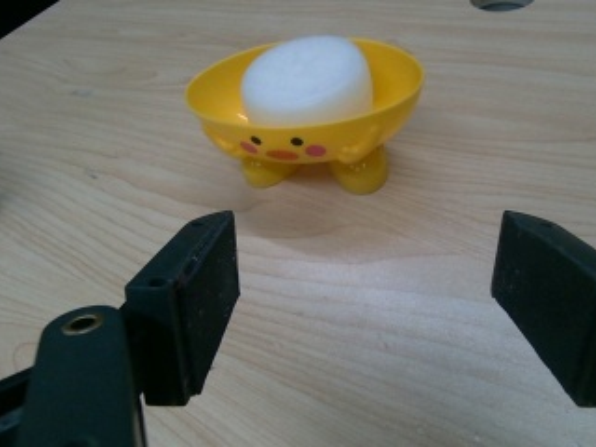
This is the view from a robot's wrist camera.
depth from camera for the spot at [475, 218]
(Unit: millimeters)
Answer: Approx. 193 mm
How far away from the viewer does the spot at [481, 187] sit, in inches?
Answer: Approx. 8.0 in
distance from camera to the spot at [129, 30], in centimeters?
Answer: Approx. 44.3 cm
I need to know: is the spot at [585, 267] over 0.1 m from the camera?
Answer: No
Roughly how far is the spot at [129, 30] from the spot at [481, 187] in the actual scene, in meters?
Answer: Approx. 0.408 m
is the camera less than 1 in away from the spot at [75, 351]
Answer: No
